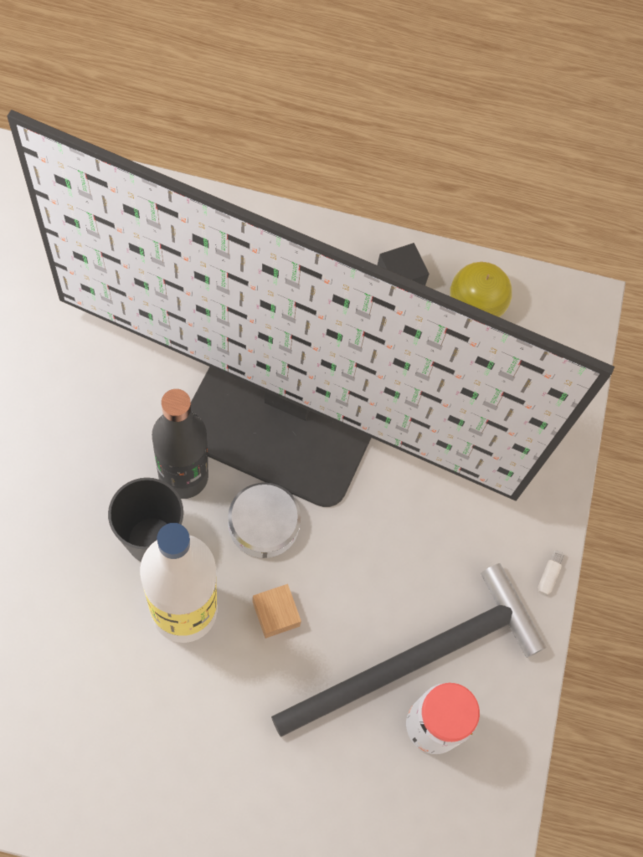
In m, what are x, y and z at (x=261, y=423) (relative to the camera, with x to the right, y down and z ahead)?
(-0.073, -0.006, 1.440)

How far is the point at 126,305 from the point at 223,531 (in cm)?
28.9

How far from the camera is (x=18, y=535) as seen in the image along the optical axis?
1.377 m

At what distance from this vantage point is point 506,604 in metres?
1.366

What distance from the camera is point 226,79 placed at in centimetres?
250.7

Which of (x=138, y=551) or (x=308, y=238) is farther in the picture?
(x=138, y=551)

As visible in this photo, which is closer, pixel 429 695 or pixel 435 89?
pixel 429 695

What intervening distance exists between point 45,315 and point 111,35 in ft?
4.138

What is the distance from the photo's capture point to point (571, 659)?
2.109 m

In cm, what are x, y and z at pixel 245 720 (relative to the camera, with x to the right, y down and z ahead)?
(-8.5, 32.7, 132.0)

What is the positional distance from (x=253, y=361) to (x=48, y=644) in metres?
0.395

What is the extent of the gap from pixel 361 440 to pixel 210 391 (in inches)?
7.69

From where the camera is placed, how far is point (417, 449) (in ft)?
4.432

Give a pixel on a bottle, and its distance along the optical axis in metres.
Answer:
(181, 445), 1.262 metres

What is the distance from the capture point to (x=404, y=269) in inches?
58.64

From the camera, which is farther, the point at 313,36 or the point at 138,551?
the point at 313,36

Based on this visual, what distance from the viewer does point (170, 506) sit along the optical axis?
1.339 meters

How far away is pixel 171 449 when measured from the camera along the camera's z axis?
4.159 feet

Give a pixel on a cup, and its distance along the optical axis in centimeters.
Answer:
[143,513], 137.6 centimeters
